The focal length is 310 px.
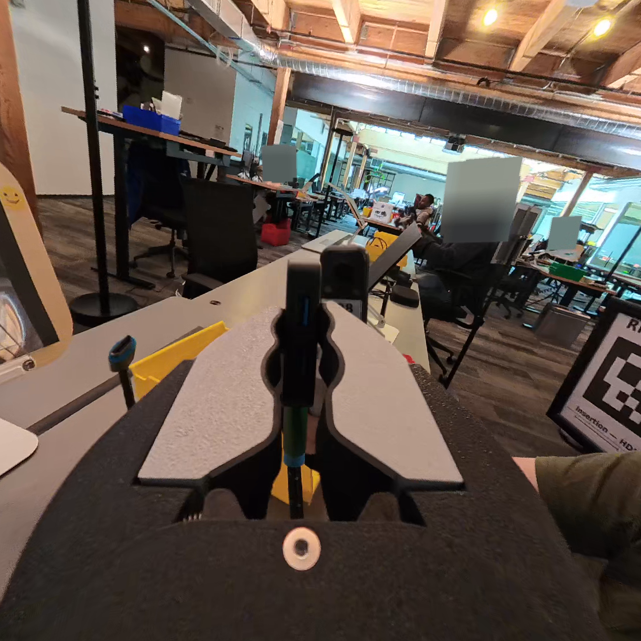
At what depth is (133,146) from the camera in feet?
8.450

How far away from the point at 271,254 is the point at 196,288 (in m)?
3.146

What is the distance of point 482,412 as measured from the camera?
6.913 feet

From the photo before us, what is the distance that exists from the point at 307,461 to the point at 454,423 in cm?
15.6

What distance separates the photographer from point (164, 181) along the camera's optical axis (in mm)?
2655

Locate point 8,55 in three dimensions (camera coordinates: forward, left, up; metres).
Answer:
(1.975, 2.020, 1.712)

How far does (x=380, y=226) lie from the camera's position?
160.50 inches

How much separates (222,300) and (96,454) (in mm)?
990

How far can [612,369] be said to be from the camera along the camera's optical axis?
0.677 metres

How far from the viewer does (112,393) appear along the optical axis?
49.8cm

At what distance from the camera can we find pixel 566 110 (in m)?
4.653

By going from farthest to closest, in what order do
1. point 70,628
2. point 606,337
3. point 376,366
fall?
point 606,337
point 376,366
point 70,628

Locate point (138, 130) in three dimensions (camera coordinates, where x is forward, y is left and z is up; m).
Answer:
(1.983, 1.169, 1.214)

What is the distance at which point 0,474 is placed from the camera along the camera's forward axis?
337mm

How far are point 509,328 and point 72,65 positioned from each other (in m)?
6.543

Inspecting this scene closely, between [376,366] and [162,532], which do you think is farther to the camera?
[376,366]

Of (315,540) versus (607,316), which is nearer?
(315,540)

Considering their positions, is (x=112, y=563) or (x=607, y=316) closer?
(x=112, y=563)

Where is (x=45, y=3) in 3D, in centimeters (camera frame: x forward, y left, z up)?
(359.3, 320.7, 368.7)

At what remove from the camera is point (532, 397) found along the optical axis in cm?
248.1

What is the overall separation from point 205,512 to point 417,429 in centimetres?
4.9

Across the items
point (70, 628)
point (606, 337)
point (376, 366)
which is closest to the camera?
point (70, 628)

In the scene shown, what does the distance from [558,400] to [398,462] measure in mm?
913
